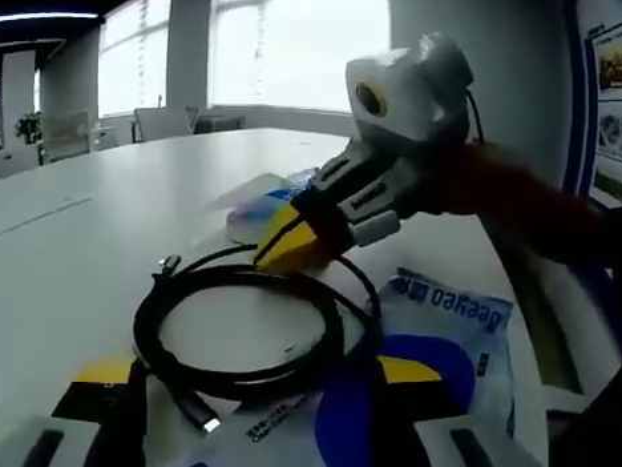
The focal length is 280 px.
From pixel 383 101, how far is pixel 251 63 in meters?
2.66

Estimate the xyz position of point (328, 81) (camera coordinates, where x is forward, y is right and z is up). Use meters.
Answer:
(2.095, 0.189, 1.246)

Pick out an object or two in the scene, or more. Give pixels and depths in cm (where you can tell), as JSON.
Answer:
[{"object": "blue-and-white bag", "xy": [427, 345], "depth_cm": 15.0}, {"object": "cable", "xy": [242, 330]}, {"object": "white worktop", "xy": [15, 250]}]

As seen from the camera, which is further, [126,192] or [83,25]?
[83,25]

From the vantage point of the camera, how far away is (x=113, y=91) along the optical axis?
9.737 feet

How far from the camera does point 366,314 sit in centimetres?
17.3

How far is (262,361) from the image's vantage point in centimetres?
14.2

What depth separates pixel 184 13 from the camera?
217.1 cm

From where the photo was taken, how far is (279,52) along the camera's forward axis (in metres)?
2.13

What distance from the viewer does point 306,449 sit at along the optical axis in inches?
3.54

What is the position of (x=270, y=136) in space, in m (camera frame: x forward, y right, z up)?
(1.216, -0.175, 0.440)

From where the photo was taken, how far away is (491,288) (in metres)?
0.24

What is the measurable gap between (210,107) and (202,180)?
252.5 centimetres

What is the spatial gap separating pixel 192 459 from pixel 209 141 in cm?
107.4

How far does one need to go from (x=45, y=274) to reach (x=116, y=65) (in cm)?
440.2

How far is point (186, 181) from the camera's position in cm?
45.2

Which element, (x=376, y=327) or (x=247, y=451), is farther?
(x=376, y=327)
